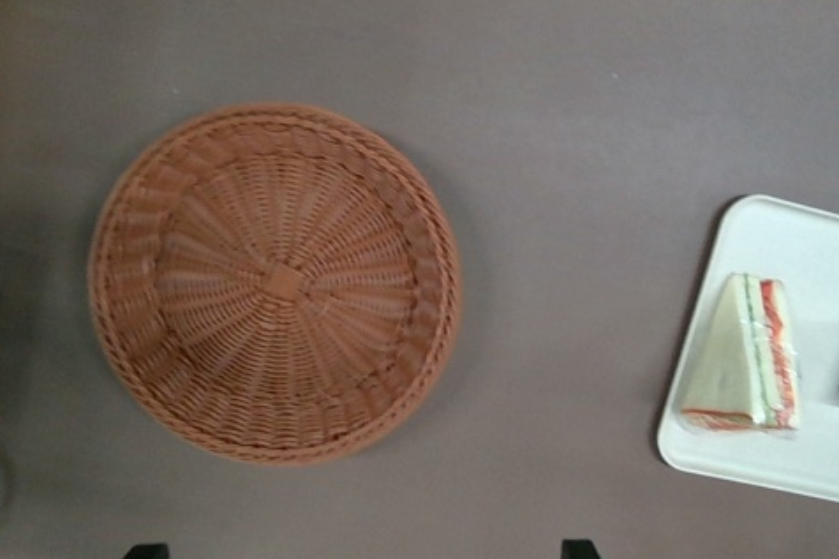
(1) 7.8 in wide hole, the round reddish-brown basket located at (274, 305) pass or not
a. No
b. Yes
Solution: a.
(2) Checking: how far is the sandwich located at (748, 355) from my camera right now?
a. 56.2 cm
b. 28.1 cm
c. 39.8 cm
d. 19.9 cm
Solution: a.
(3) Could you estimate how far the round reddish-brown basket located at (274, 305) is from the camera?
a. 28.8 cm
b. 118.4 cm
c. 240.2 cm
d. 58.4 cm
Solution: d.
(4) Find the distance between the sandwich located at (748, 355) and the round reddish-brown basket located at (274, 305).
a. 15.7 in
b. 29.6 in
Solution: a.
